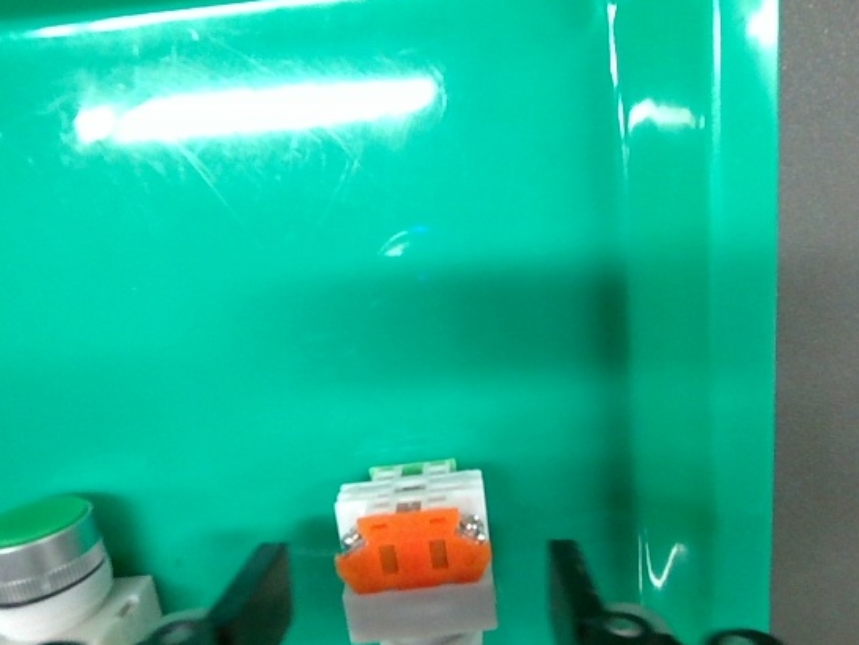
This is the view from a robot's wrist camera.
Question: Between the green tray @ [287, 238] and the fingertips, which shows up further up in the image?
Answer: The green tray @ [287, 238].

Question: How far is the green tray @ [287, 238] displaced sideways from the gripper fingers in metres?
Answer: Left by 0.032 m.

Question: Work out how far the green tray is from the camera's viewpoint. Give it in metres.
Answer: ~0.152 m.

